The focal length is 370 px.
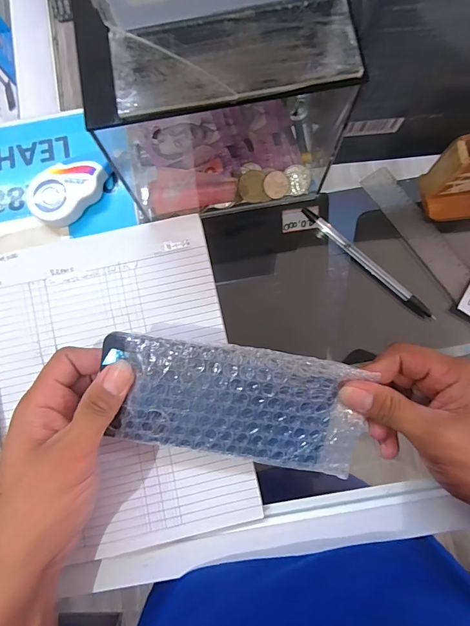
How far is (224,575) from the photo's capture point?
0.835 feet

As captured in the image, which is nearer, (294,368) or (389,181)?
(294,368)

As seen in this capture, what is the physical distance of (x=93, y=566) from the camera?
0.283m

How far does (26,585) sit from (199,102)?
0.282 metres

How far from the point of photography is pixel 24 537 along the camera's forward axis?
0.207 m

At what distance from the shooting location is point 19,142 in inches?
13.36

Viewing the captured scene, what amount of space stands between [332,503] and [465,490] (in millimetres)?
106

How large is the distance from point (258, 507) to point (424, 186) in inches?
11.59

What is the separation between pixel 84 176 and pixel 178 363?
0.193m

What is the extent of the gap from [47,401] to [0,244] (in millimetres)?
171

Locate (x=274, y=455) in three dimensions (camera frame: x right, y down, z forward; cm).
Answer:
(2.8, 10.2, 26.4)

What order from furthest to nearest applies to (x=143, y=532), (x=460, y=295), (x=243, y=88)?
(x=460, y=295) > (x=143, y=532) > (x=243, y=88)

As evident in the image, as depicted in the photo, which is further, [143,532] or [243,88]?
[143,532]

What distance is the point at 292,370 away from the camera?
0.826 ft

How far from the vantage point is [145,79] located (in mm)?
193

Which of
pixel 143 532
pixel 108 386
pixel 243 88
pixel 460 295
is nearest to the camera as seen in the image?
pixel 243 88

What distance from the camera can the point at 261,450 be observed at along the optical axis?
263 mm

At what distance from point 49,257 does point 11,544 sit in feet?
0.689

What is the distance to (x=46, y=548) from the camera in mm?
211

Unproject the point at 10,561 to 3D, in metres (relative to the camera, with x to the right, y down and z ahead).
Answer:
(-0.124, 0.138, 0.205)

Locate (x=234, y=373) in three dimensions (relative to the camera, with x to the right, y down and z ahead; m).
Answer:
(0.000, 0.041, 0.249)

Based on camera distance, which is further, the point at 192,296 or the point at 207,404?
the point at 192,296

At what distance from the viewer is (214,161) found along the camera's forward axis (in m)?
0.307
